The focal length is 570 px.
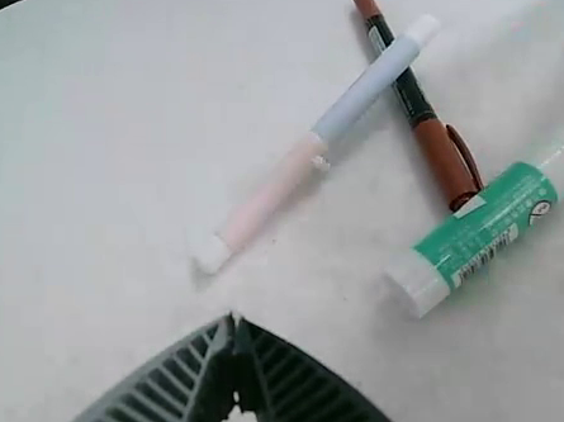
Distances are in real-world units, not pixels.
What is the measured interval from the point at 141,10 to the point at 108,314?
0.168 meters

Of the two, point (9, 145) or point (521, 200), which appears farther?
point (9, 145)

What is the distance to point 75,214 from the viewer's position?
24.8 centimetres

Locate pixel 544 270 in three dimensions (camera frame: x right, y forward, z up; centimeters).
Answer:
(8.3, 18.8, -1.9)

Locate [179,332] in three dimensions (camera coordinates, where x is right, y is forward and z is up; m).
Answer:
(-0.037, 0.208, -0.044)

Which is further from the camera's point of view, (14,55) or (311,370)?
(14,55)

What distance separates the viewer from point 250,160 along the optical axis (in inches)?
9.38

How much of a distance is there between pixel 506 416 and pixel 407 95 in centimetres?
12.0

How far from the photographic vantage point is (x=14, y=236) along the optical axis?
250 millimetres

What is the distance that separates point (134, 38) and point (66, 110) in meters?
0.051

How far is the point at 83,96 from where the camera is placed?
0.926ft

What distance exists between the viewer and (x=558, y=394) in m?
0.169

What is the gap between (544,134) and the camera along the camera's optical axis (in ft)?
0.692

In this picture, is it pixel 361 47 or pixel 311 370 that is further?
pixel 361 47

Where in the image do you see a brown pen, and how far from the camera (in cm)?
(420, 117), 21.9 cm

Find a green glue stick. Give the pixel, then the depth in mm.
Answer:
[483, 224], 181 mm

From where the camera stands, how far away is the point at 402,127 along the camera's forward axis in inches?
8.93

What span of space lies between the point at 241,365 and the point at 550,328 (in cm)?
10.6

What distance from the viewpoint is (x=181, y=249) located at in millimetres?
225
